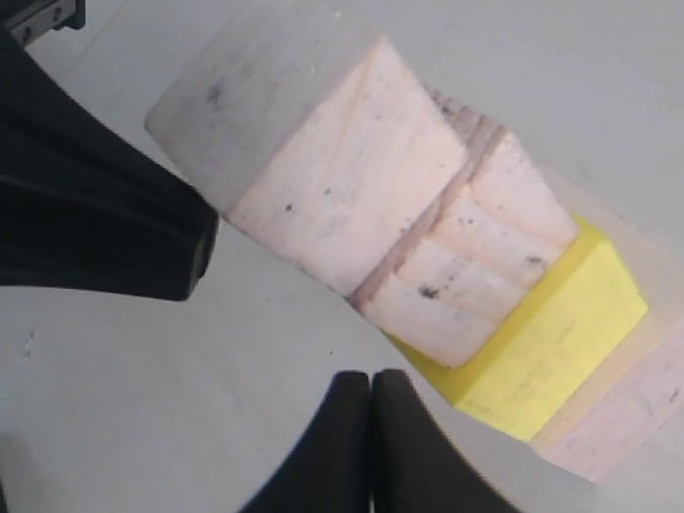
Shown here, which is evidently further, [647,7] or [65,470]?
[65,470]

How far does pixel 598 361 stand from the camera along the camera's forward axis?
20.2 cm

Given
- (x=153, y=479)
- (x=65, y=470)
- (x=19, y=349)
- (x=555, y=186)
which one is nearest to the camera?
(x=555, y=186)

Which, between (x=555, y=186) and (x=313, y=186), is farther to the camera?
(x=555, y=186)

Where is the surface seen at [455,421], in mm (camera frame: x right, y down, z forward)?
(56, 81, 312)

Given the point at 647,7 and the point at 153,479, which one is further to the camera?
the point at 153,479

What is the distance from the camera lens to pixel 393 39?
453 millimetres

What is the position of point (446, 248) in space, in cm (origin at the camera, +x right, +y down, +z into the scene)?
(2.2, -0.2, 13.4)

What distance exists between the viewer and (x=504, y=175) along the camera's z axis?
131 mm

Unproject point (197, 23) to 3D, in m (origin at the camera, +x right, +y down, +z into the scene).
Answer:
(-0.141, -0.228, 0.622)

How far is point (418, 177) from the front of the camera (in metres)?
0.123

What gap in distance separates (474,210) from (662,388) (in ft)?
0.469

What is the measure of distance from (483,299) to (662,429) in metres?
0.157

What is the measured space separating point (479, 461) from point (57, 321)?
395 mm

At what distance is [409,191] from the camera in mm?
124

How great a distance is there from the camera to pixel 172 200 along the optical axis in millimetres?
128

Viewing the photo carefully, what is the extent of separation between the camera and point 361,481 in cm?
8.6

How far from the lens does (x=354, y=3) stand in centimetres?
49.6

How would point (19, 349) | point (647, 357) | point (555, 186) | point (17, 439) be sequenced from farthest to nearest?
point (19, 349), point (17, 439), point (555, 186), point (647, 357)

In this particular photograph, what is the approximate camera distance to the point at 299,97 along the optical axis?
0.105 metres

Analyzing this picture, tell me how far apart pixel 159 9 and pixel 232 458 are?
1.651 ft

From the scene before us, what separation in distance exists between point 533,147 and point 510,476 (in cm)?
17.5

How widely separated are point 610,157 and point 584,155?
1.4cm
